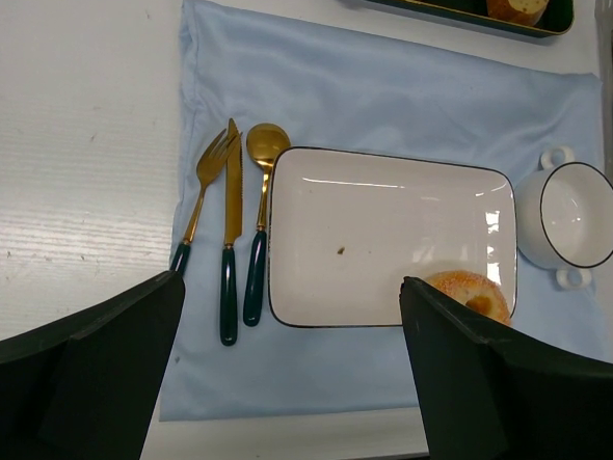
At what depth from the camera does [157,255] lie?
1.109ft

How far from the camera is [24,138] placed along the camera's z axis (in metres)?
0.32

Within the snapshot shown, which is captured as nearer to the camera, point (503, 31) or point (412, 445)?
point (412, 445)

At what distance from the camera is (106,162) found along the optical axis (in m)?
0.34

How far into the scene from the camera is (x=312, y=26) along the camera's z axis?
0.39m

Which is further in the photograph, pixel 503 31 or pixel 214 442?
pixel 503 31

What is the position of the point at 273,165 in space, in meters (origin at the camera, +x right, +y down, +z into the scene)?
(-0.028, -0.054, 0.347)

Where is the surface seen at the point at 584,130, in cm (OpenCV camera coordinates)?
(30.9, -11.1, 45.1)

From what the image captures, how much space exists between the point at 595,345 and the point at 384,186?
30.0 centimetres

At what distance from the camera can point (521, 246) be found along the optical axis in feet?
1.39

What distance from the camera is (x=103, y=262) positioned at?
12.84 inches

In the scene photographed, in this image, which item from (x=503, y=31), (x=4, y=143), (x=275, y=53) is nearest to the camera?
(x=4, y=143)

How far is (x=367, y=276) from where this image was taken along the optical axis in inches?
14.82

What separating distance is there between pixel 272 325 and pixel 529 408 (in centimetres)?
30.3

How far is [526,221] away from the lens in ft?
1.33

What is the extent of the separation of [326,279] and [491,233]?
17.9 cm

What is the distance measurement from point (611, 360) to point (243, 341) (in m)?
0.42

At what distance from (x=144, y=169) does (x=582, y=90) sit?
1.522 feet

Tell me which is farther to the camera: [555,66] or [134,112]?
[555,66]

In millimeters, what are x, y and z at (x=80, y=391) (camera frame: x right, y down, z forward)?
(-47, 33, 83)

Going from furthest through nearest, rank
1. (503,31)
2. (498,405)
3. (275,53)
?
(503,31), (275,53), (498,405)

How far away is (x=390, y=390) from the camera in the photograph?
0.38 meters

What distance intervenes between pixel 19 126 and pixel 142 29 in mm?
131
